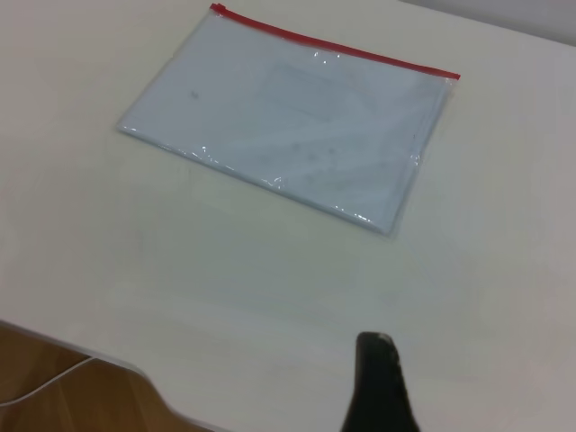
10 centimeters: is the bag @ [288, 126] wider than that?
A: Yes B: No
A
